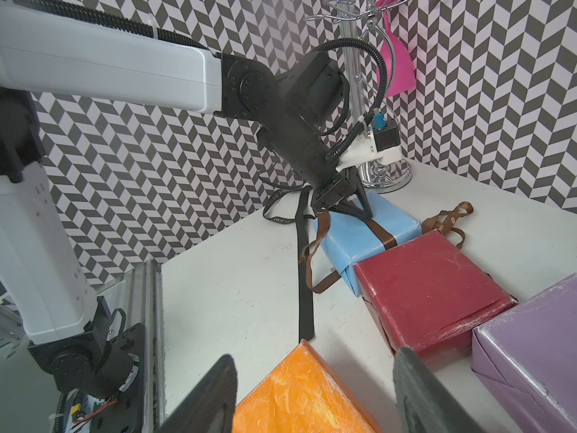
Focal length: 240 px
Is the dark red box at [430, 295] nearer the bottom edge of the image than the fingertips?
No.
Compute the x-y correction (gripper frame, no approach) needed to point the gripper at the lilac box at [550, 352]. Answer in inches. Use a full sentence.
Move the gripper 8.7 inches to the right and 4.1 inches down.
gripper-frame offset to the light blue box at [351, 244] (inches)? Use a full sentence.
The gripper should go 3.1 inches to the right, 4.2 inches down and 10.4 inches forward.
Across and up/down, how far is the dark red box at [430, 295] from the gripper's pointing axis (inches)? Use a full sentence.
The gripper should go 6.0 inches to the right and 4.3 inches down.
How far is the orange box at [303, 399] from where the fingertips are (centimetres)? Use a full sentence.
Measured at the fingertips, my distance to the orange box at [303, 399] is 18.1 centimetres.
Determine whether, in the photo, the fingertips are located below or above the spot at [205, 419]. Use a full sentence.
The fingertips appear above the spot at [205, 419] in the photo.
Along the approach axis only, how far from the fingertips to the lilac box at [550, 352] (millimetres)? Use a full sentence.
The forward offset of the lilac box at [550, 352] from the gripper's fingertips along the tool axis is 85 millimetres.
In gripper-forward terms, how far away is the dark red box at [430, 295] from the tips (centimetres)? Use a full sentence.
To be level with the dark red box at [430, 295], the gripper must still advance 16.0 centimetres.
